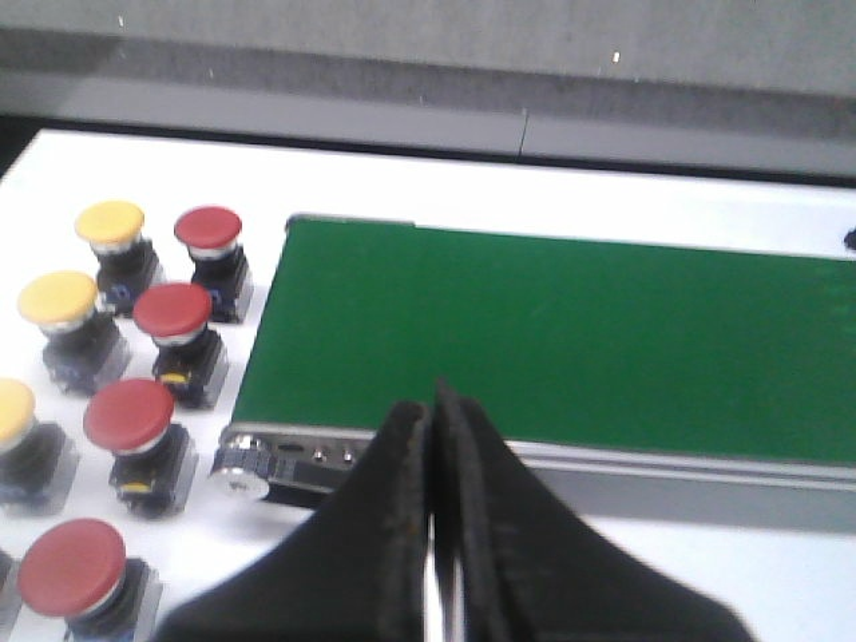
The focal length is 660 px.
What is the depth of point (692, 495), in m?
0.335
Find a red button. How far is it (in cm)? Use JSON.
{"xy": [72, 567], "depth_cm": 25.8}
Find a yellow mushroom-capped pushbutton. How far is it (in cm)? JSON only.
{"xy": [16, 395], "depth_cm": 31.0}
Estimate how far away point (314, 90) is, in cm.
53.5
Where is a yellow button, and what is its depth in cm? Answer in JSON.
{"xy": [60, 297], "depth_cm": 35.1}
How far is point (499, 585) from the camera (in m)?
0.059
